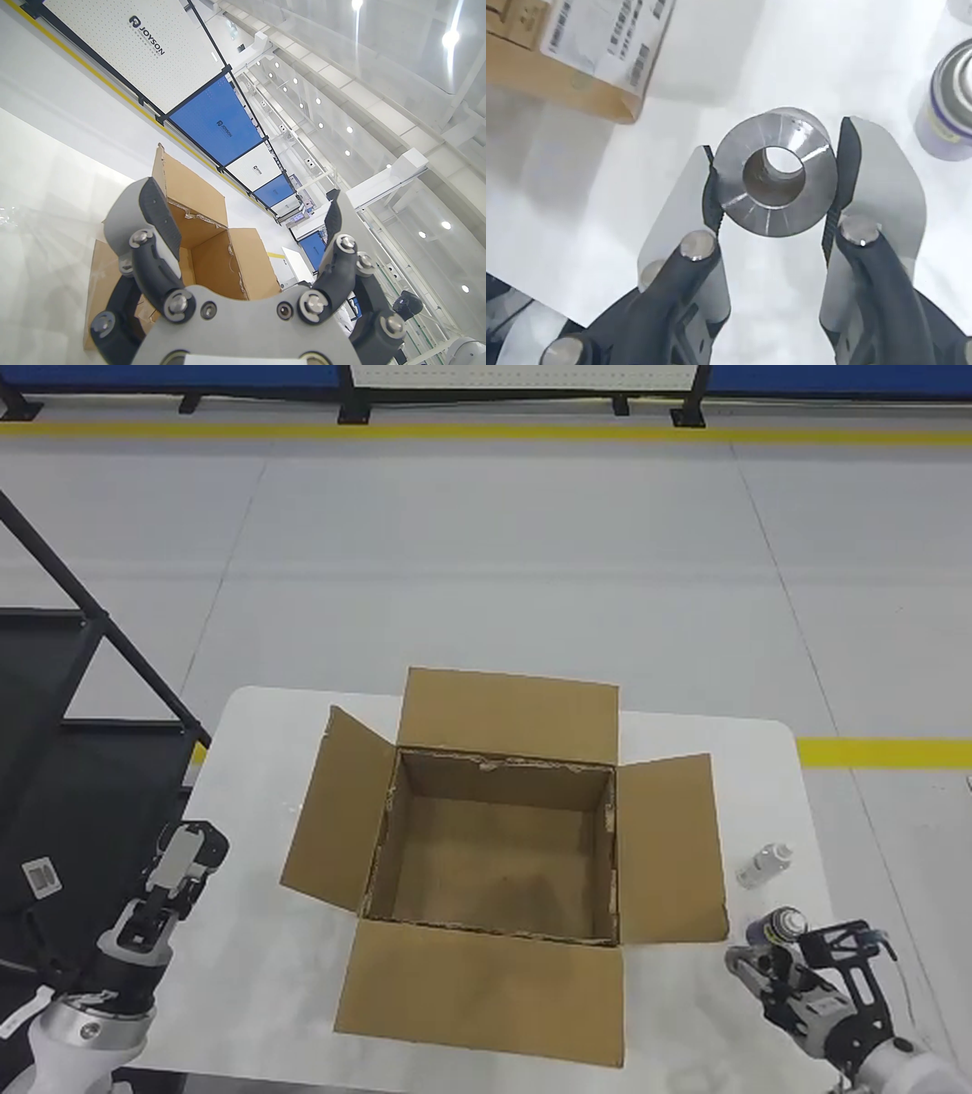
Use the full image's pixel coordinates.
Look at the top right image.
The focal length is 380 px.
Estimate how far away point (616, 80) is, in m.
0.275
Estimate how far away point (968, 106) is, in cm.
14.8
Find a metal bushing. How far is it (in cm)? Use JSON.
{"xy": [801, 147], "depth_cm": 11.2}
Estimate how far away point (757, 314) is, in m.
0.267
